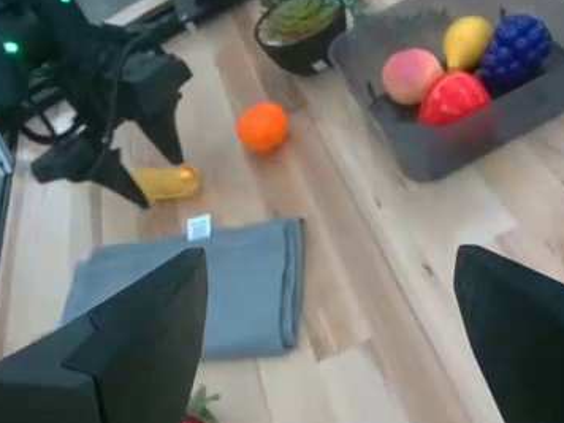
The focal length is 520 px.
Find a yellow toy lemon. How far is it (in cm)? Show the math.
Pixel: (469, 32)
Endpoints: (445, 33), (481, 52)
Size in the image = √((481 − 445)² + (52 − 33)²) = 41 px
True size ≈ 3.7 cm
Distance from the camera = focal length × true size / size in the image = 520 × 3.7 / 41 = 46.9 cm
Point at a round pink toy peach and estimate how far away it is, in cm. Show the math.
Pixel: (414, 68)
Endpoints: (391, 97), (426, 51)
Size in the image = √((426 − 391)² + (97 − 51)²) = 58 px
True size ≈ 5.0 cm
Distance from the camera = focal length × true size / size in the image = 520 × 5.0 / 58 = 44.8 cm
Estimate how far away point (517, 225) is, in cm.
37.4
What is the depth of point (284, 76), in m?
0.592
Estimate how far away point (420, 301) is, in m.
0.368
